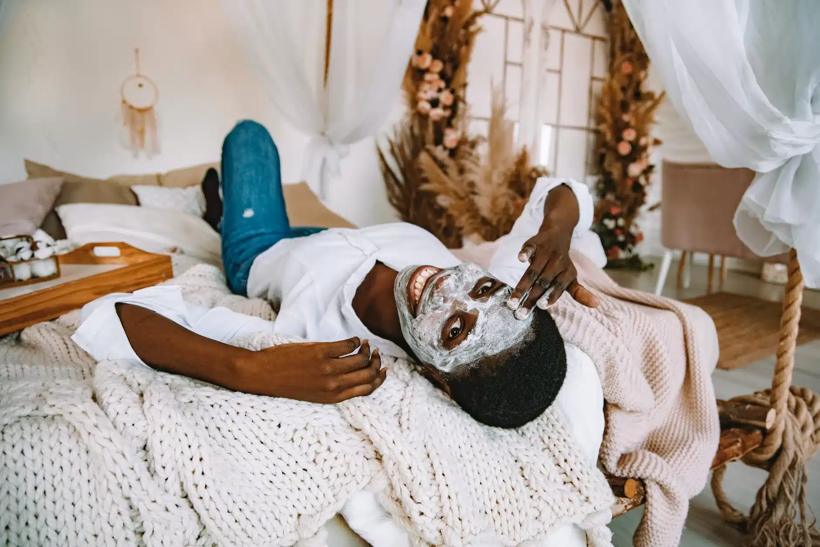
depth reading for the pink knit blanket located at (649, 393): 42.1in
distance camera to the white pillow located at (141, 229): 75.1in
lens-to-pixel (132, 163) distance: 96.2in
